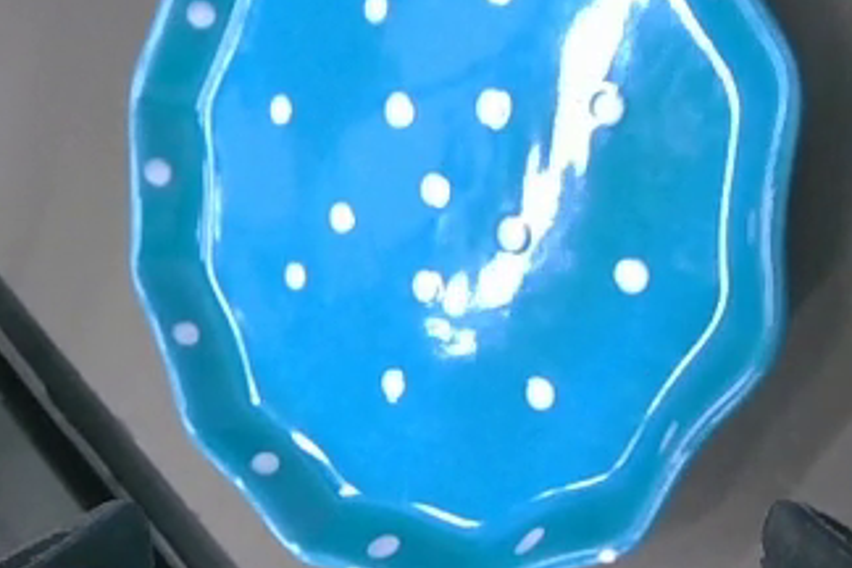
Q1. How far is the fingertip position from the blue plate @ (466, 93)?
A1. 130 millimeters

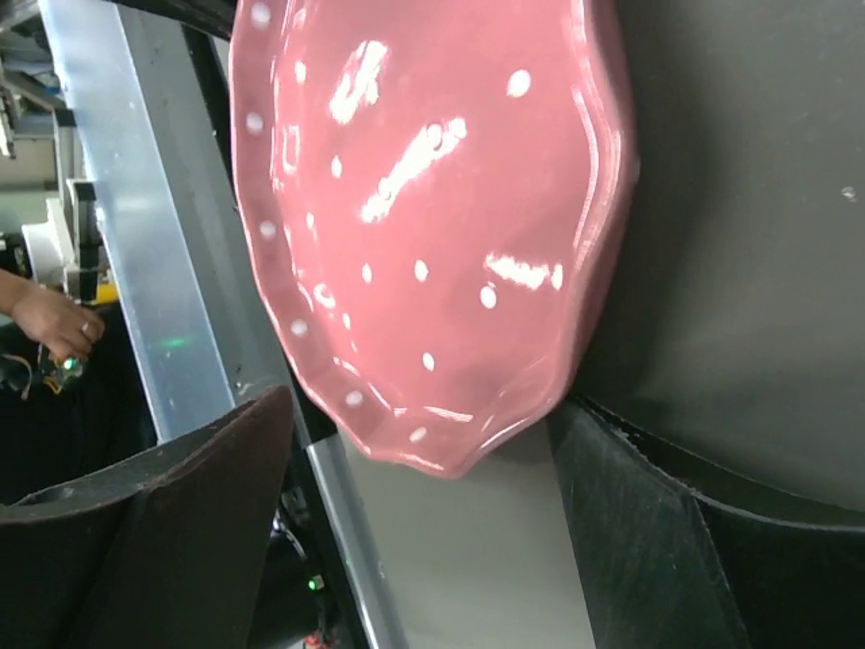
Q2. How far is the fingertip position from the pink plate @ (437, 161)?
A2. 68 millimeters

